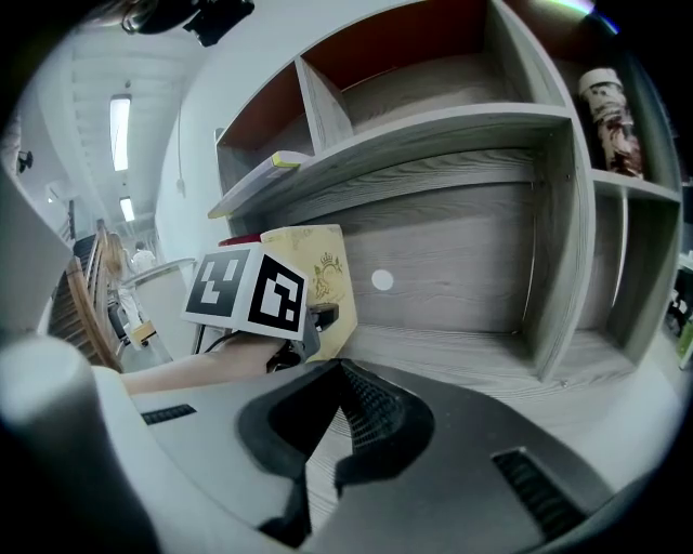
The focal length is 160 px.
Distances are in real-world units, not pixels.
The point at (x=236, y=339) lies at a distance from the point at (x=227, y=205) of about 27.4 cm.
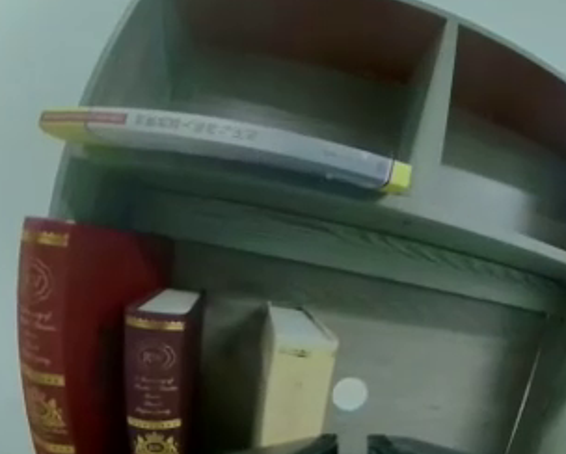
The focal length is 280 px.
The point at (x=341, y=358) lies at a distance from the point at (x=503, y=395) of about 27.4 cm.
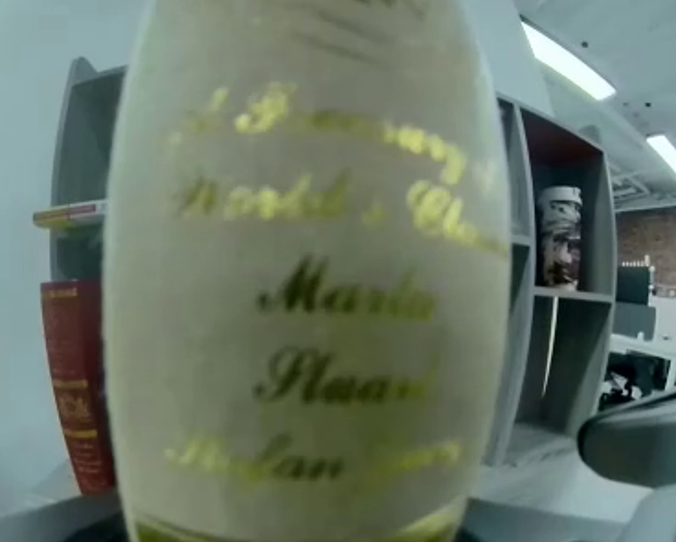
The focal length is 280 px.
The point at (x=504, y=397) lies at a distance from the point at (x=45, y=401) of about 79.5 cm.
